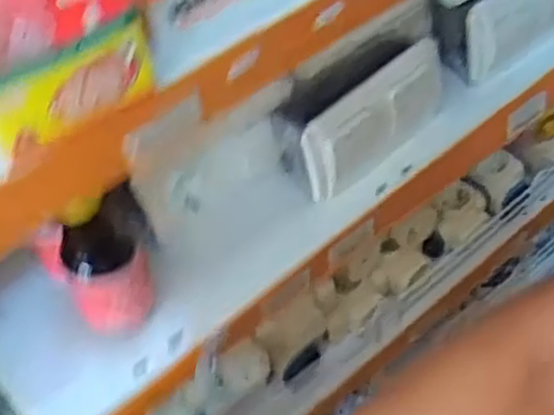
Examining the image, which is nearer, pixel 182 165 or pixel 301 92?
pixel 182 165

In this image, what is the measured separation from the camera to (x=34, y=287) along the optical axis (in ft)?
1.994

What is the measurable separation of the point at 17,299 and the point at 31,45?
0.301 metres

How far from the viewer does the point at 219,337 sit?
23.68 inches

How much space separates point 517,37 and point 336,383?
389 mm

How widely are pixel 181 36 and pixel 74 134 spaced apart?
8.8cm

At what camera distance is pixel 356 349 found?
0.834 m

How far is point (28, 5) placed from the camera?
34.2 cm

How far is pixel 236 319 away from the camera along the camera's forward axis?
60.5cm

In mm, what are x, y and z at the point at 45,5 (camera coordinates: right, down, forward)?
(-97, -85, 345)

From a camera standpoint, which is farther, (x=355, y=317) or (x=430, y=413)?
(x=355, y=317)

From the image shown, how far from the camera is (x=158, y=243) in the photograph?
627mm

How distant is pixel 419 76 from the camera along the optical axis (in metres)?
0.669

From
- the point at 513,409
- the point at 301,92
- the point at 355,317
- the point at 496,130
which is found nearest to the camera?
the point at 513,409

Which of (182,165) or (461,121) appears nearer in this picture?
(182,165)

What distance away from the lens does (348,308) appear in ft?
2.778

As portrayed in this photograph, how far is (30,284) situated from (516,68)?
1.604 ft

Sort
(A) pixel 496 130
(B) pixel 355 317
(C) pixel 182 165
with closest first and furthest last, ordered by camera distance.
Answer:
(C) pixel 182 165 < (A) pixel 496 130 < (B) pixel 355 317

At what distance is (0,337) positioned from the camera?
0.605 m

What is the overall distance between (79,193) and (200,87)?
83 mm

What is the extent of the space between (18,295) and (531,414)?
0.391 meters

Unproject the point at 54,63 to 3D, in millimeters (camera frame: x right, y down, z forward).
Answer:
(-98, -63, 358)

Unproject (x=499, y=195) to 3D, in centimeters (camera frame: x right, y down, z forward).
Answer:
(26.4, -1.4, 93.7)
